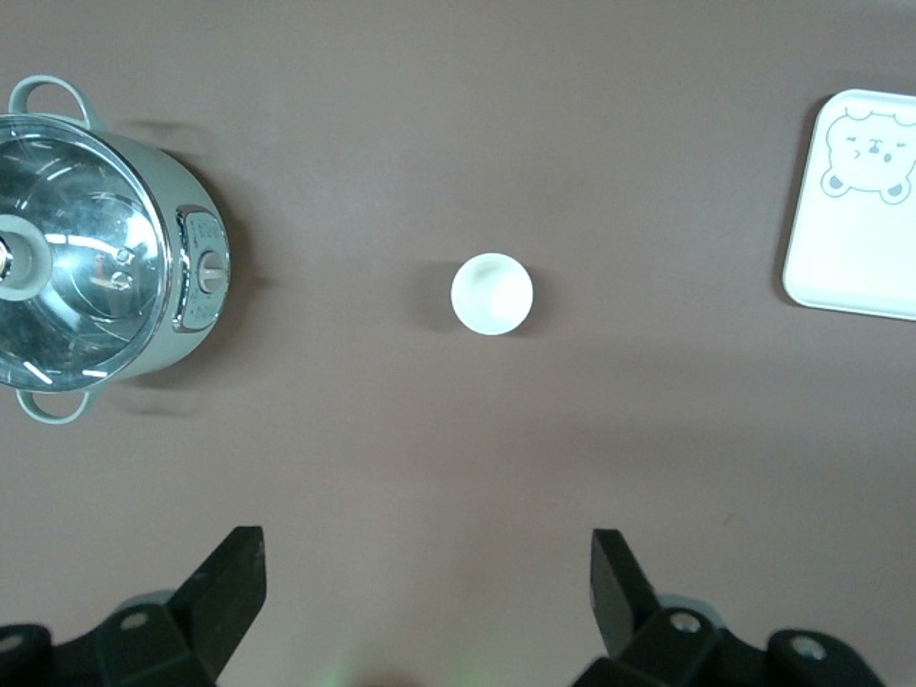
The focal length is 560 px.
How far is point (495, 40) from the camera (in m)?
0.57
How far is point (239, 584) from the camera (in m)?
0.14
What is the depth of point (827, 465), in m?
0.62
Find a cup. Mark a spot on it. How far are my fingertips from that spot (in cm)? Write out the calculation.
Where the fingertips would meet: at (427, 559), depth ≈ 16.4 cm
Cup: at (491, 286), depth ≈ 53.9 cm
Forward = object depth - fingertip depth = 53.9 - 16.4 = 37.5 cm
Right of the fingertips ≈ 3.8 cm
Down from the fingertips ≈ -12.3 cm
Distance = √(forward² + right² + down²) = √(37.5² + 3.8² + (-12.3)²) = 39.6 cm
